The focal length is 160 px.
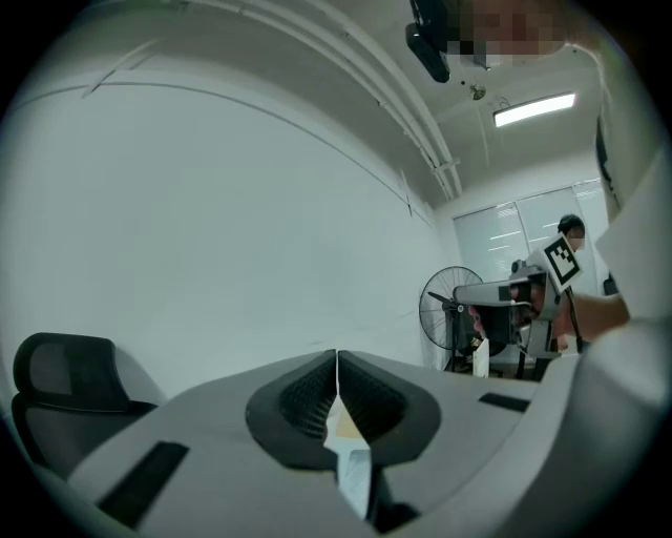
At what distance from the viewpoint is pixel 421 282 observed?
56.48 inches

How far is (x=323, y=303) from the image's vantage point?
2.147 ft

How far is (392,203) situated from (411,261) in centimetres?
54.0

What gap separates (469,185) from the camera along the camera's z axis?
2076mm

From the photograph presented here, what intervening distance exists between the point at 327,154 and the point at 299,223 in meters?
0.541

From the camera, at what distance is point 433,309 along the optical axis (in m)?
1.348

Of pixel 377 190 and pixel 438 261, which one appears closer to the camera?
pixel 377 190

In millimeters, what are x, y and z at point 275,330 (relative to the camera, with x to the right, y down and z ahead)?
(-201, 208, 503)

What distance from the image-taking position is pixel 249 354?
0.430 m

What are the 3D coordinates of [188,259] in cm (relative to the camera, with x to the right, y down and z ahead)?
(-41.9, -3.1, 35.9)

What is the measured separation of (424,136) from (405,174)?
66.3 cm

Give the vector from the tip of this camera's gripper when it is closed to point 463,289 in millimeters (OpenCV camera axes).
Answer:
(174, -26, 77)

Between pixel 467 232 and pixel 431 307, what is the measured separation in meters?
1.839

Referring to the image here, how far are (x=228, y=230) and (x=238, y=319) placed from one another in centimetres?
28.6

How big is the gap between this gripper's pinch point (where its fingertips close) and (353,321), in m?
0.670

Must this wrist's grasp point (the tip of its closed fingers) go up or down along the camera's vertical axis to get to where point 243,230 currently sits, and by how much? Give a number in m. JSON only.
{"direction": "up", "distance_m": 0.185}

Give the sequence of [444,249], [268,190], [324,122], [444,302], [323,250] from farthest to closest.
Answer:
[444,249]
[444,302]
[324,122]
[323,250]
[268,190]

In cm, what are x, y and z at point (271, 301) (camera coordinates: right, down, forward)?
(-21.4, 10.7, 51.2)

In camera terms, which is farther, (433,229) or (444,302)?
(433,229)

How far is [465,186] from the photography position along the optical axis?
2.131 metres

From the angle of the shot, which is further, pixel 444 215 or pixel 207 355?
pixel 444 215

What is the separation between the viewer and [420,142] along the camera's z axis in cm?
129.2

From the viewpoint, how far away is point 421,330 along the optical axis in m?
1.282

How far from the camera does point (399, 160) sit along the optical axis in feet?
6.110

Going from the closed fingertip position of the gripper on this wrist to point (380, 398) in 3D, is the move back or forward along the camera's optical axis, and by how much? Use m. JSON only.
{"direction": "back", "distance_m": 0.046}

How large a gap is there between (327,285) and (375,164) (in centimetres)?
126.7

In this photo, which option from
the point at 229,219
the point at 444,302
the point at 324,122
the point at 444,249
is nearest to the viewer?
the point at 229,219
